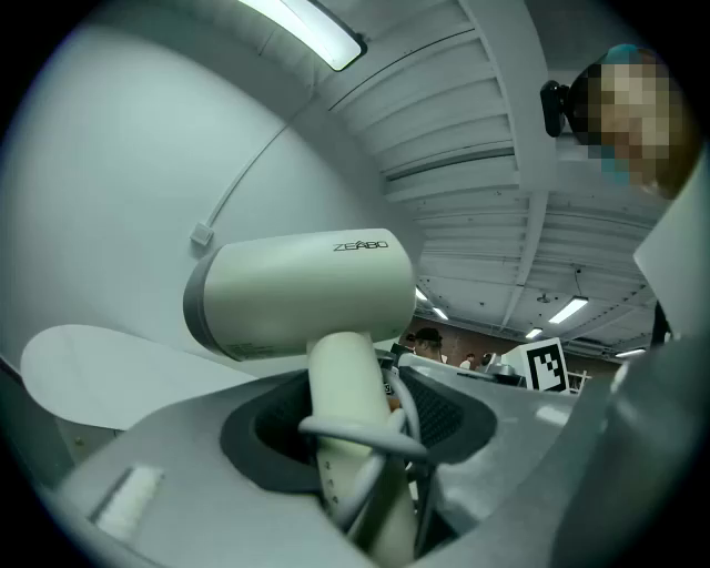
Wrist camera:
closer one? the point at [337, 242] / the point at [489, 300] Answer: It looks like the point at [337, 242] is nearer.
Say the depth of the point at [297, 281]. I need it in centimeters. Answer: Its depth is about 7.9 centimetres.
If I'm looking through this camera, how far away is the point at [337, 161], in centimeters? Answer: 102.7 centimetres from the camera.
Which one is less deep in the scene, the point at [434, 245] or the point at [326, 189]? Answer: Going with the point at [326, 189].
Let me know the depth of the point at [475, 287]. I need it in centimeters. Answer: I'd estimate 265.7 centimetres.
